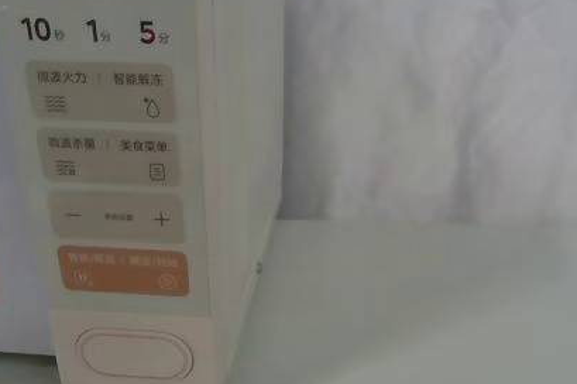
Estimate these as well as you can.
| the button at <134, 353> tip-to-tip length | 6 cm. |
